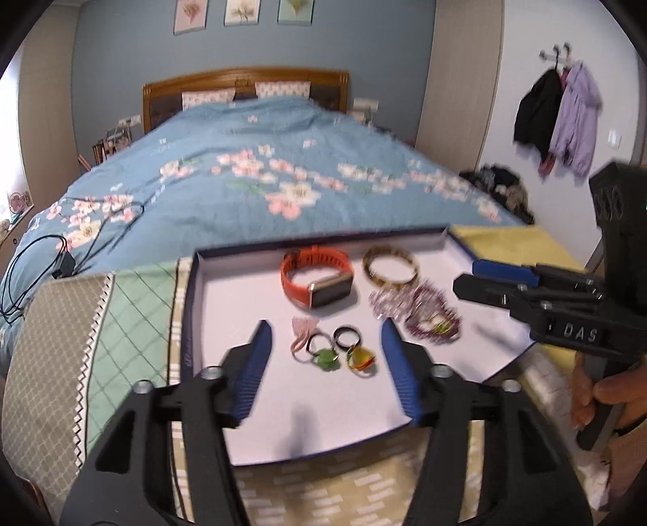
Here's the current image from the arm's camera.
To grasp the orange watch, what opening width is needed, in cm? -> 7
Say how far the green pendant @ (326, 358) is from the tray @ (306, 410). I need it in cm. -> 4
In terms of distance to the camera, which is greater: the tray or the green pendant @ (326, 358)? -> green pendant
